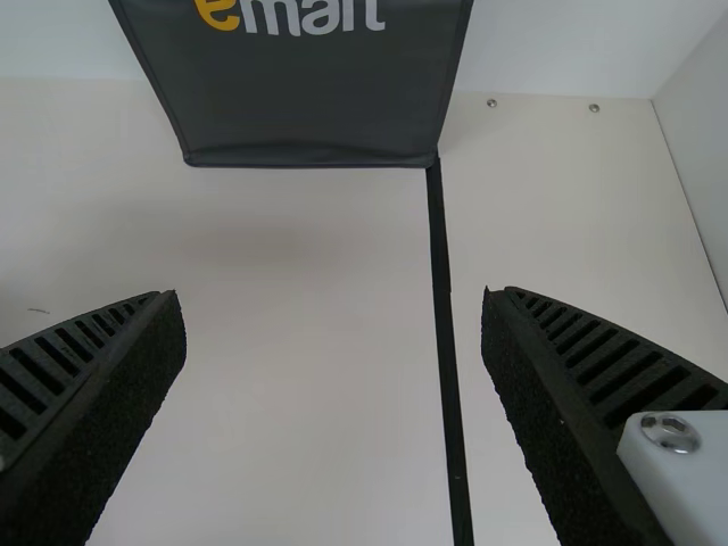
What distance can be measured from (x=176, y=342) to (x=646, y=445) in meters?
0.10

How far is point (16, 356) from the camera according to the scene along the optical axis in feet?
0.27

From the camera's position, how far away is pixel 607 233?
51.5cm

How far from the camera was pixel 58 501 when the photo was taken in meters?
0.07

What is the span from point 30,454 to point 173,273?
43.0cm

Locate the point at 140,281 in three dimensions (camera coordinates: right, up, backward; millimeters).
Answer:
(-233, -9, -461)

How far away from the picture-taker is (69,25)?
1.675ft

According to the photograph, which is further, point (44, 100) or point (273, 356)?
point (44, 100)

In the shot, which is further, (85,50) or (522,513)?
(85,50)

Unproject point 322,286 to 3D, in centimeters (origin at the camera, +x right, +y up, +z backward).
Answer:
(-4.4, -1.4, -46.8)

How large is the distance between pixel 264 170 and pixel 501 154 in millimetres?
292

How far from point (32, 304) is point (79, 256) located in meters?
0.06

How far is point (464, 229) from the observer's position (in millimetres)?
506

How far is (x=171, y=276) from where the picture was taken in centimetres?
46.4

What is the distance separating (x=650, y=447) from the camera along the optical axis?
2.38 inches

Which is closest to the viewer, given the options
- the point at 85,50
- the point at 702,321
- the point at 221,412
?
the point at 221,412

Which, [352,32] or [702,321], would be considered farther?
[702,321]

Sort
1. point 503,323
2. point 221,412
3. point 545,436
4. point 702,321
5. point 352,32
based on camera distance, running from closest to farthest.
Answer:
point 545,436 → point 503,323 → point 352,32 → point 221,412 → point 702,321

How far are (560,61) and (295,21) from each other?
374mm

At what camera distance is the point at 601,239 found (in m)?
0.51

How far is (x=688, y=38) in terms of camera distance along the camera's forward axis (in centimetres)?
53.0

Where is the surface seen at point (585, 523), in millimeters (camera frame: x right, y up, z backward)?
(33, -37, -66)

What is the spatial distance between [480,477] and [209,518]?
0.24 metres
